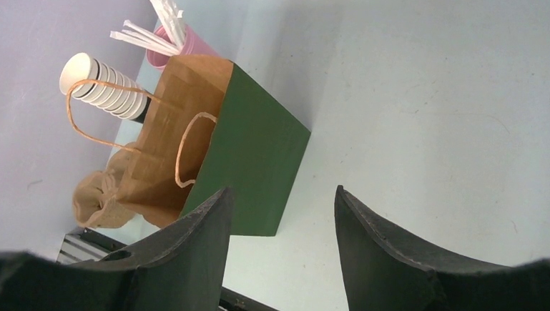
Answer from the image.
[request] How far back from the lens is the bag at (252, 156) (cm)?
[reply] 44.2 cm
[request] What's the distance from my viewpoint to the point at (306, 305) (cm)?
[reply] 52.3 cm
[request] The point at (210, 191) further away than the point at (274, 204)?
[reply] nope
[request] Guess how far the point at (311, 109) is from the lens. Give it in cm.
[reply] 61.6 cm
